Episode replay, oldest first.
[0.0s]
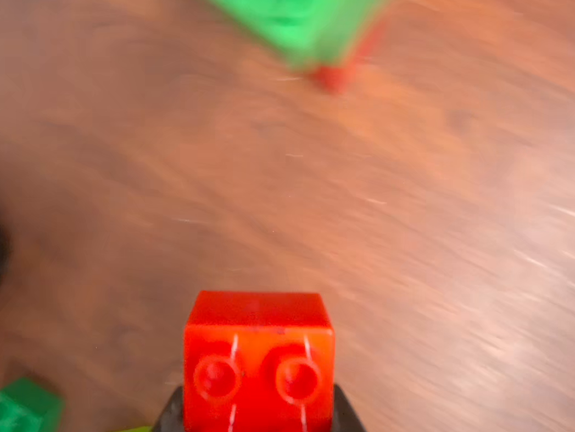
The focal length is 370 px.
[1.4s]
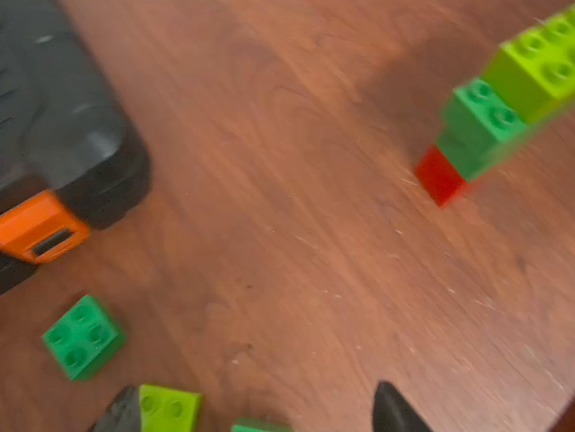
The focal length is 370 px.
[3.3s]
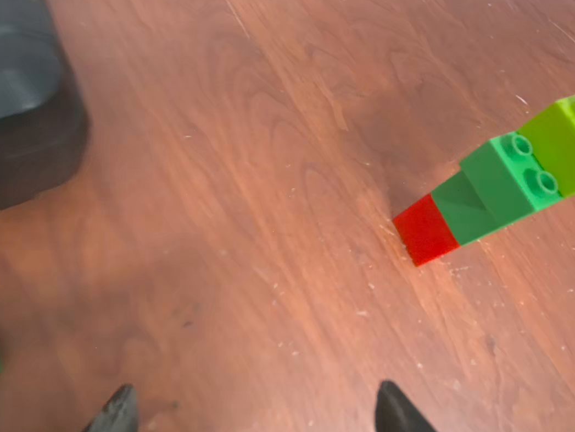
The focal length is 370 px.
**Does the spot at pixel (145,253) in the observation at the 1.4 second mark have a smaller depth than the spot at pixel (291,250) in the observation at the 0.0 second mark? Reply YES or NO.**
NO

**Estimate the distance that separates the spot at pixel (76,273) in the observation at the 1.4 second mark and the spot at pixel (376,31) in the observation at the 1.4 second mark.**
0.30 metres

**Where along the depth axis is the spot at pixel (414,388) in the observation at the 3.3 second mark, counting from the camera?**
0.21 metres

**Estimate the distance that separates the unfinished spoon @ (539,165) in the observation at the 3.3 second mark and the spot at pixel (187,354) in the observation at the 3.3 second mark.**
0.18 metres

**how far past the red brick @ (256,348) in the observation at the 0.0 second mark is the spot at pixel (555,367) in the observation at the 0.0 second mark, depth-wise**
0.10 metres

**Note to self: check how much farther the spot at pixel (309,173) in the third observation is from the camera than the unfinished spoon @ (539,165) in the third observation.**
0.08 metres

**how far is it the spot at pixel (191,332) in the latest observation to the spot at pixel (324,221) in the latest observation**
0.10 metres

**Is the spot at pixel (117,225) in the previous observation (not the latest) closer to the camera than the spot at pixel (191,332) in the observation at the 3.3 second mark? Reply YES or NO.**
NO

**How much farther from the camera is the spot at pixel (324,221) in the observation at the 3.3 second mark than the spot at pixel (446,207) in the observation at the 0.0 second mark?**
0.05 metres

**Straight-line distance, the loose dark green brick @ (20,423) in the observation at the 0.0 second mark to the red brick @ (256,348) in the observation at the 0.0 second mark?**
0.20 metres

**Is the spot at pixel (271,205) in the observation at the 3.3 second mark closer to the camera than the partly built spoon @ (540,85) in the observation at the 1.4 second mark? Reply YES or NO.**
NO

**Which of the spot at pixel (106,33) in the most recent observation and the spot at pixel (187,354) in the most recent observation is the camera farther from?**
the spot at pixel (106,33) in the most recent observation

